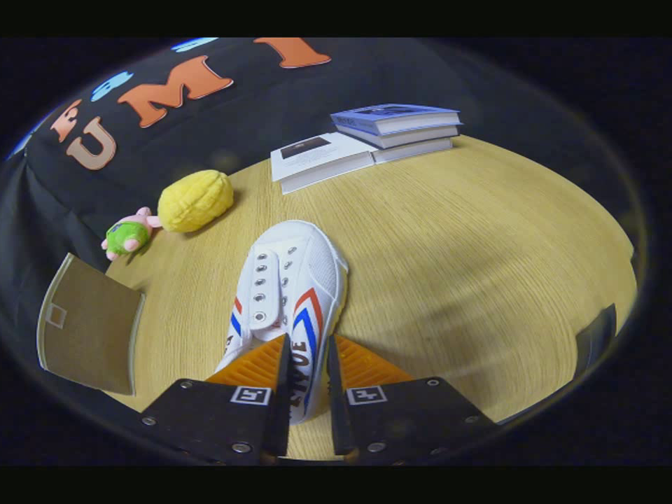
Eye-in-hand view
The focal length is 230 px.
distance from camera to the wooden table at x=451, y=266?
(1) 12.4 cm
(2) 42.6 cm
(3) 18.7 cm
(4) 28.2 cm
(3)

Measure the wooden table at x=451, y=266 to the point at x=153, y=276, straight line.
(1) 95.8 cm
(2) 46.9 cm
(2)

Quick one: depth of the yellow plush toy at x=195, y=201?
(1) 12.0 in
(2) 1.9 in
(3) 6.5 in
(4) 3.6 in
(1)

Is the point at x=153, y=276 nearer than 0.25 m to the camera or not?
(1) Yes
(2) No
(2)

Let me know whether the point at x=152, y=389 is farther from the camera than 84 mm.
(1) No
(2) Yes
(2)

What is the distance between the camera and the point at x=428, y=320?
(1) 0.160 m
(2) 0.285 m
(1)

